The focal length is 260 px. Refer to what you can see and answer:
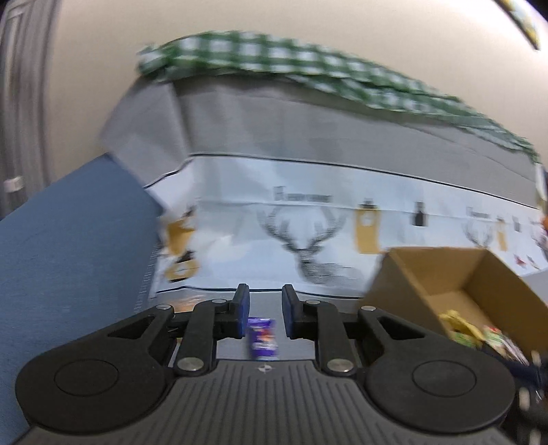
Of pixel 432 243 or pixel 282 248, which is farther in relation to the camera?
pixel 432 243

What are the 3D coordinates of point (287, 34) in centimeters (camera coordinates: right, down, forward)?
(5.6, -52.3, 53.8)

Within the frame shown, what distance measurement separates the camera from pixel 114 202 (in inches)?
11.13

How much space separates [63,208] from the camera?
213 millimetres

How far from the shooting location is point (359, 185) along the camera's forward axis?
54.2 cm

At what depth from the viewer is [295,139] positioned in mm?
500

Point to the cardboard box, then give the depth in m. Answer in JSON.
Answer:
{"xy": [456, 274], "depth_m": 0.375}

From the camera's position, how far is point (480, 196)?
61.9 centimetres

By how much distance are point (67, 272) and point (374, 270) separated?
1.666ft

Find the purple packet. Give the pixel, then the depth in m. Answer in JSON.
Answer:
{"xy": [263, 337], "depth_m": 0.293}

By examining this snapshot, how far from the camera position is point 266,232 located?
0.517m

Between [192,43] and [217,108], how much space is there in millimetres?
151

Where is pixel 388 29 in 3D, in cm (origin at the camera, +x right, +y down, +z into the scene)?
(38.3, -62.4, 54.3)

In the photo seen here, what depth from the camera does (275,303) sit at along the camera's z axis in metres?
0.366

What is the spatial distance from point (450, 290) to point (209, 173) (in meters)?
0.526

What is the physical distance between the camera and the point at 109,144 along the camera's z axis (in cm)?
39.0

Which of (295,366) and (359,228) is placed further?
(359,228)

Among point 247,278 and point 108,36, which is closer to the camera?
point 247,278

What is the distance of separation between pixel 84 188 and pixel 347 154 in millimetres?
501
